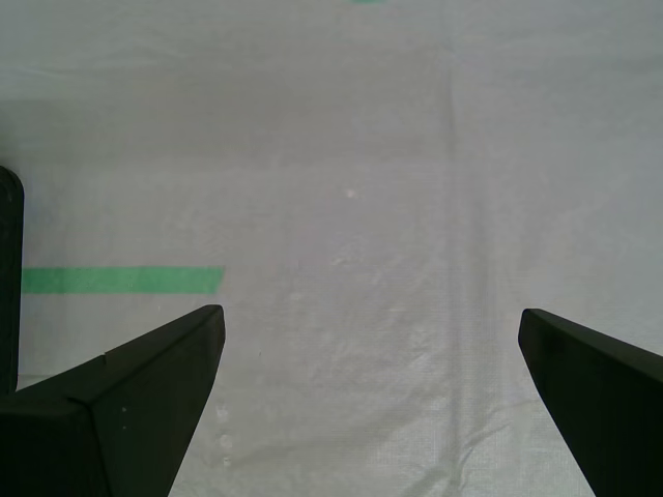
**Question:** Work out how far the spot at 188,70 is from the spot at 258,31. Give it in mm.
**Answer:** 59 mm

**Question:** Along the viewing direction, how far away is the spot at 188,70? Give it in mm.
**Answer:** 291 mm

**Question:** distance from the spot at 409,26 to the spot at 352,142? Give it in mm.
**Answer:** 95 mm

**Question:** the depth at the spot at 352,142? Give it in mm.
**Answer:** 287 mm

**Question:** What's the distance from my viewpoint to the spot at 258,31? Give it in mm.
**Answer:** 291 mm

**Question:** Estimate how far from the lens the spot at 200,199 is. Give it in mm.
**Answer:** 288 mm

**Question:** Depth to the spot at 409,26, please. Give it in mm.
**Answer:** 289 mm

